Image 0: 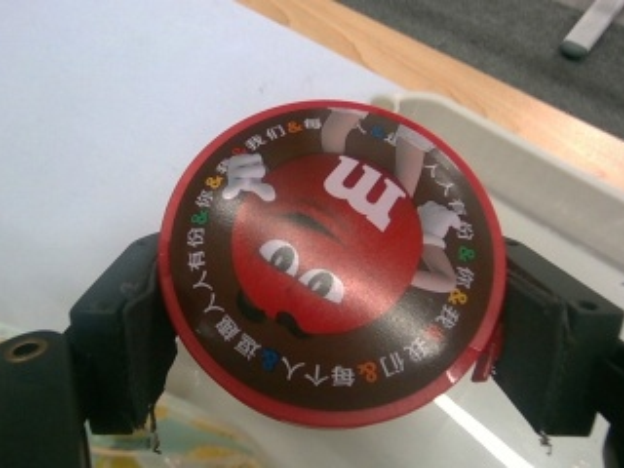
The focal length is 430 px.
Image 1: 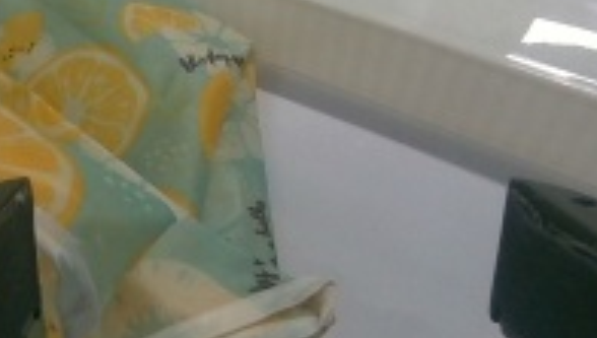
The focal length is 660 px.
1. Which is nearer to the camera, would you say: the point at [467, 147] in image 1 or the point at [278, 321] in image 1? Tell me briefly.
The point at [278, 321] in image 1 is closer to the camera.
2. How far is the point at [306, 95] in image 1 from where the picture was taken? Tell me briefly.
Approximately 0.254 meters.
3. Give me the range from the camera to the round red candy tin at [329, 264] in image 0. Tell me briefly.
Estimated at 0.064 meters.
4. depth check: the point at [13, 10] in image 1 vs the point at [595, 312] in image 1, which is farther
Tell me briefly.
The point at [13, 10] in image 1, by depth.
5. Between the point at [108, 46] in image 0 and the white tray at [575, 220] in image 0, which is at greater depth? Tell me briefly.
The point at [108, 46] in image 0 lies farther out.
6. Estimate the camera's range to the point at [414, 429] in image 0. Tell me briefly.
That's 0.185 meters.
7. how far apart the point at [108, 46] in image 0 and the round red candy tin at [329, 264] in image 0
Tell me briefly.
Estimated: 0.299 meters.
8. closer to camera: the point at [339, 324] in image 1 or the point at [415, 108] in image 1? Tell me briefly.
Pretty sure it's the point at [339, 324] in image 1.
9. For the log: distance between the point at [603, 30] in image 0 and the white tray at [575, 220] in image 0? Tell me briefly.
Approximately 1.295 meters.
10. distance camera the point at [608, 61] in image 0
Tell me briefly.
Its depth is about 1.183 meters.
